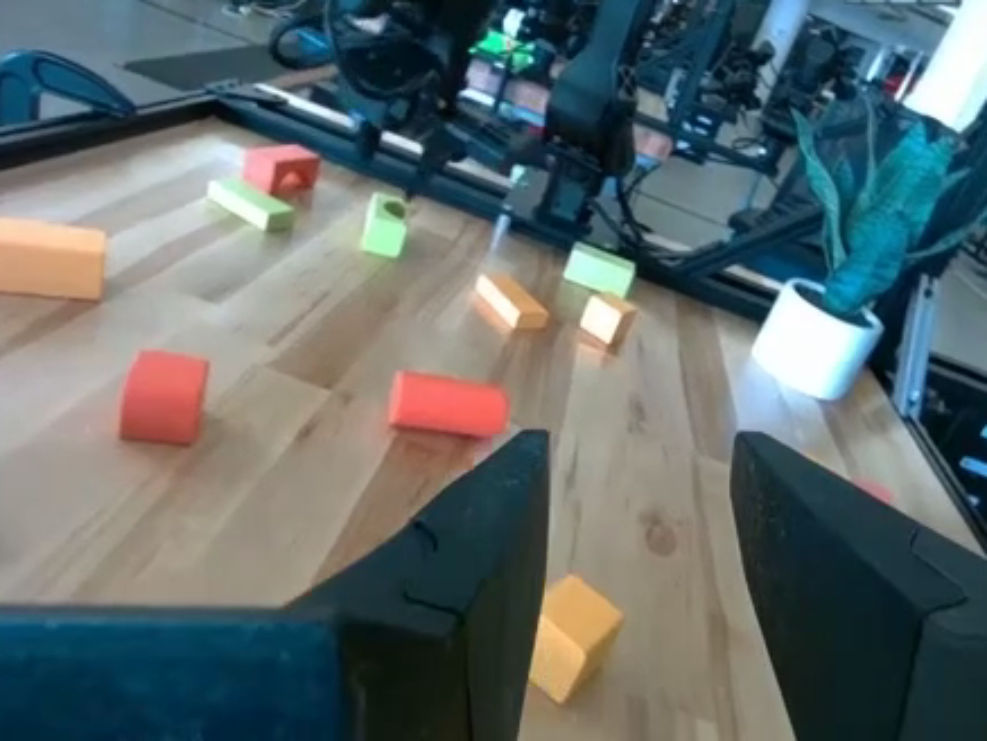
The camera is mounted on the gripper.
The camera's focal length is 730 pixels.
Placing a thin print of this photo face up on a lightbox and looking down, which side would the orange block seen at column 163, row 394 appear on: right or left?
left
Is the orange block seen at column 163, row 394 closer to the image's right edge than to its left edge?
no
